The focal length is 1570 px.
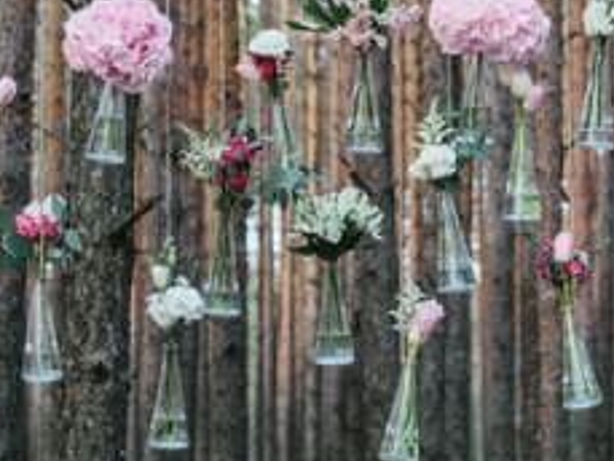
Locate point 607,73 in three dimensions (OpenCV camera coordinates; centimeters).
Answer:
(89, -46, 463)

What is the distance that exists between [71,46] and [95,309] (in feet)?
3.58

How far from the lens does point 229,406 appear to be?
32.3 feet

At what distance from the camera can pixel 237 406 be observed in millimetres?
9878

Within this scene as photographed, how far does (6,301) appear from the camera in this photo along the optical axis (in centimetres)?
765

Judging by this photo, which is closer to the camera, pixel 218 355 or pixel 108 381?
pixel 108 381

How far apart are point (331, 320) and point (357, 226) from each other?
30 centimetres

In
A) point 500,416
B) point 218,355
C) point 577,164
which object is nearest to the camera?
point 218,355

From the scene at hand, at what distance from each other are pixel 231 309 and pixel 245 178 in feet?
1.39

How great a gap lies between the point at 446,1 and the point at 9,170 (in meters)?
3.53

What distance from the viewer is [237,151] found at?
4743mm

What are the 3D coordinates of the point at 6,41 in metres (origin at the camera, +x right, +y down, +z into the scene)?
(-1.40, -0.88, 7.34)

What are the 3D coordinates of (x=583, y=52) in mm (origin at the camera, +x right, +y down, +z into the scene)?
(2693, -1739, 15278)

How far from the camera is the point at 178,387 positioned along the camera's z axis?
474 cm

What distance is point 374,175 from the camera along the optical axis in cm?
816

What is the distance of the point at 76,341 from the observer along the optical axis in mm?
5178

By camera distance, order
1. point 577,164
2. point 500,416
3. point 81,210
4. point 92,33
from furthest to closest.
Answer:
point 577,164 → point 500,416 → point 81,210 → point 92,33

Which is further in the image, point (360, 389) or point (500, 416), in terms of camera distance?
point (500, 416)

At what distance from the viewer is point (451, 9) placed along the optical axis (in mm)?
4454

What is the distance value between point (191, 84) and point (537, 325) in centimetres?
364

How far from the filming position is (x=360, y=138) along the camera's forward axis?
4.61 m

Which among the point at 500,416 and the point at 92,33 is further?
the point at 500,416

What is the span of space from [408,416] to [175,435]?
0.70 metres
